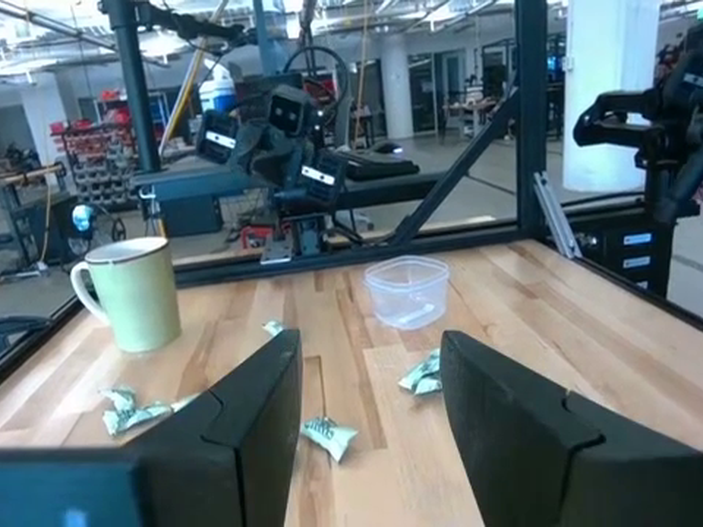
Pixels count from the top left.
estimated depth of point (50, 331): 19.0 in
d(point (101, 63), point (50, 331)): 132.2 in
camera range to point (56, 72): 122.9 in
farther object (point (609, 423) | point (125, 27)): Point (125, 27)
